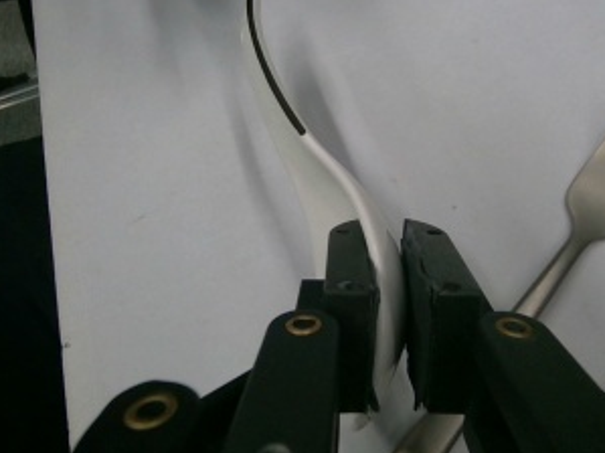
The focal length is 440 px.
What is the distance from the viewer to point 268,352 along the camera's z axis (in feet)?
0.211

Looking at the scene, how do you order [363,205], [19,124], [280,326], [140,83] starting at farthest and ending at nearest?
[19,124], [140,83], [363,205], [280,326]

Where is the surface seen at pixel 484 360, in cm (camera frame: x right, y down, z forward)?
(2.8, 2.0, 6.5)

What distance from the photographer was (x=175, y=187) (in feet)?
0.529

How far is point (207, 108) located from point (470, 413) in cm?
14.4

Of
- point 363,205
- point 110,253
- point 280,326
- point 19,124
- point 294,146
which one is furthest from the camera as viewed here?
point 19,124

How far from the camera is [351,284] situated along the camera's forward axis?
78 mm

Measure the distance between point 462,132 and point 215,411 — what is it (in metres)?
0.123

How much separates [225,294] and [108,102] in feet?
0.334

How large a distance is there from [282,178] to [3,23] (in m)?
1.559

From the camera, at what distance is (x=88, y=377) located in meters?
0.138

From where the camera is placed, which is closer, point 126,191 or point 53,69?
point 126,191

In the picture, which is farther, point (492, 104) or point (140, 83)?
point (140, 83)

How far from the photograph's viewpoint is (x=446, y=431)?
0.357 feet

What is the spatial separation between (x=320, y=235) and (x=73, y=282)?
85mm

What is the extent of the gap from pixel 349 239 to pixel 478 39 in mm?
117

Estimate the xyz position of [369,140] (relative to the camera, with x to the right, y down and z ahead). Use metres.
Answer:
(0.024, -0.030, 0.154)

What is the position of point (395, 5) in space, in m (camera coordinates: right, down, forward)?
(0.039, -0.092, 0.179)

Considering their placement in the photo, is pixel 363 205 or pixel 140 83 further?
pixel 140 83

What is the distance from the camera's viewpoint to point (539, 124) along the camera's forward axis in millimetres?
143

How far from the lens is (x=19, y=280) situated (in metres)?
0.262

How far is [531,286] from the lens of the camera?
4.78 inches

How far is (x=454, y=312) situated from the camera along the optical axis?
7.2 centimetres
